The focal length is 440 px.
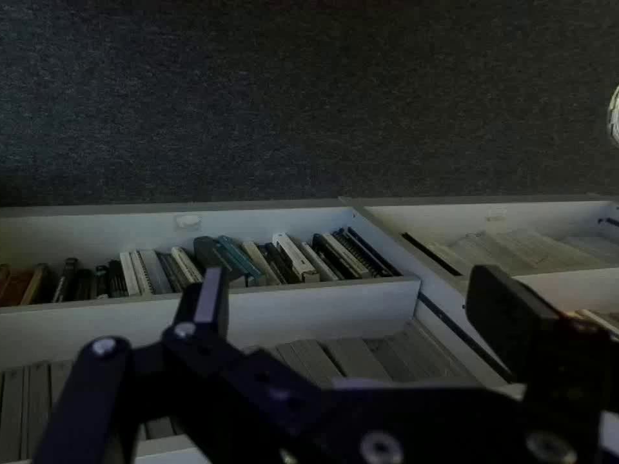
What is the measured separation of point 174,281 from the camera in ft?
3.122

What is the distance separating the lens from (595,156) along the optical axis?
1542mm

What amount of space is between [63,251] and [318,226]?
2.080 feet

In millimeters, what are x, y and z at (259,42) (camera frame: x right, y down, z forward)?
(-115, -435, 1003)

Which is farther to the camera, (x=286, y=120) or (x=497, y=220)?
(x=497, y=220)

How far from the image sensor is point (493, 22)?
1.197 meters

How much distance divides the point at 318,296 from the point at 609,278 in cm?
74.9

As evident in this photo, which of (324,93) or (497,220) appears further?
(497,220)

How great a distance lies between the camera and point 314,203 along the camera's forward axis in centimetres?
119.0

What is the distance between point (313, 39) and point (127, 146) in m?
0.504

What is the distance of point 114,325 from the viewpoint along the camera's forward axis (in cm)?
75.7

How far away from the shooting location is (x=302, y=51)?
1.049m

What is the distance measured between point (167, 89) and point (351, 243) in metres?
0.588

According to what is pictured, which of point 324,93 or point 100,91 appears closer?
point 100,91

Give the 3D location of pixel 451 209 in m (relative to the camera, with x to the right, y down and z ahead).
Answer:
(0.393, -0.062, 1.282)

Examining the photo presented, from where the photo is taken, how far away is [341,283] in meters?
0.918

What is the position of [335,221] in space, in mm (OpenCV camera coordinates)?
(68, -29, 1207)

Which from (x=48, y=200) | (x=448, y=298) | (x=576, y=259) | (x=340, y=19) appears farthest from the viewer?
(x=576, y=259)

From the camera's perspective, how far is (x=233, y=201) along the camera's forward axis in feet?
3.774

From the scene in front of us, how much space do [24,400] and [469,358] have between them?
0.778 meters

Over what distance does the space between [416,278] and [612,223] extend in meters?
0.945

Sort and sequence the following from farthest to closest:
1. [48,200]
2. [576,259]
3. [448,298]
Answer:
[576,259] > [48,200] > [448,298]

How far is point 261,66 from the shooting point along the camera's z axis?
102.9cm
